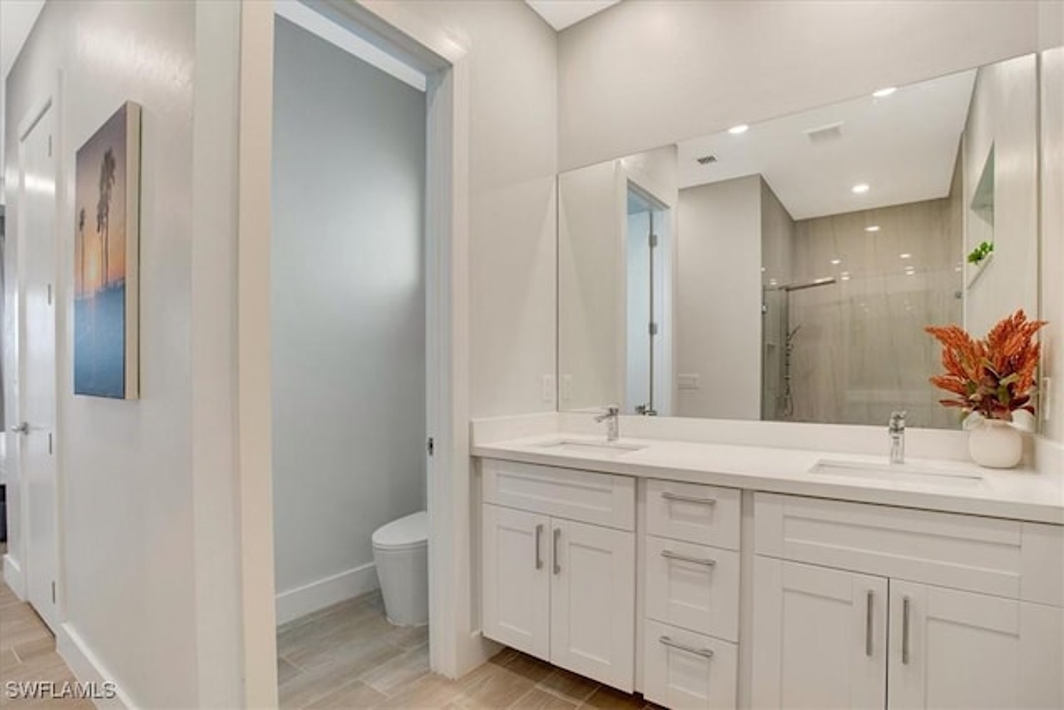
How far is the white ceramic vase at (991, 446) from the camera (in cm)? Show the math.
Edges: (966, 442), (1023, 442)
Real span ≈ 16.1 cm
Span in pixels = 1023 − 966 = 57 px
Focal length ≈ 520 px
Distance from the camera = focal length × real span / span in pixels = 520 × 16.1 / 57 = 146.9 cm
